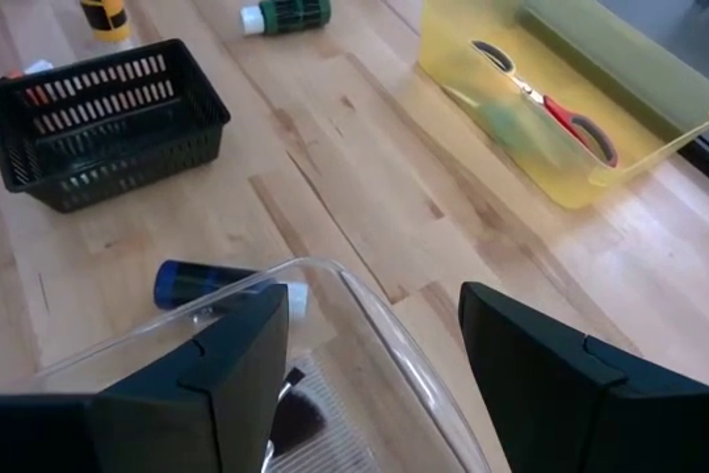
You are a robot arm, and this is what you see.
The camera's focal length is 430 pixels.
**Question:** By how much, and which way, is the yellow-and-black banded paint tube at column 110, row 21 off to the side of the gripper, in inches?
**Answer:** Close to 8.8 in left.

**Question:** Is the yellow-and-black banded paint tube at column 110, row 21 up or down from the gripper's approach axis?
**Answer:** Move the gripper up.

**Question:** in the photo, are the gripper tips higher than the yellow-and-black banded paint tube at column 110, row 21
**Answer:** No.

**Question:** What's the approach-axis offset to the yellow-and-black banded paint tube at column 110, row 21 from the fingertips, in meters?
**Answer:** 0.335 m forward.

